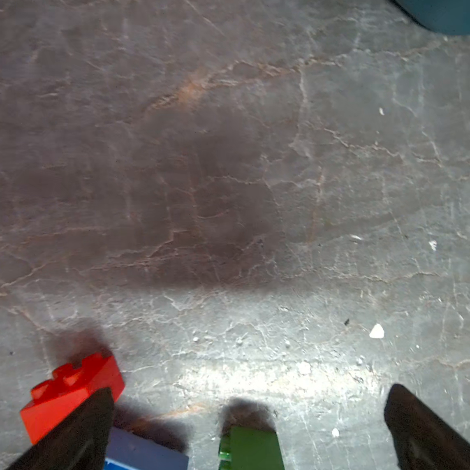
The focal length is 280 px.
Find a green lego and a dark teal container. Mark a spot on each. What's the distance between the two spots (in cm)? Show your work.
Green lego: pixel (251, 458), depth ≈ 14.5 cm
Dark teal container: pixel (451, 16), depth ≈ 13.8 cm
Difference in the image plane ≈ 23.4 cm
Depth difference = 14.5 - 13.8 = 0.7 cm
Total distance = sqrt(difference in the image plane^2 + depth difference^2) = sqrt(23.4^2 + 0.7^2) = 23.4 cm
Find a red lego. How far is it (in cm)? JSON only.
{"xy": [59, 395], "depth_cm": 12.6}
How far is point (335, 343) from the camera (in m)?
0.167
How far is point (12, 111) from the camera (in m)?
0.145
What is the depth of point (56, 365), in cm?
15.5
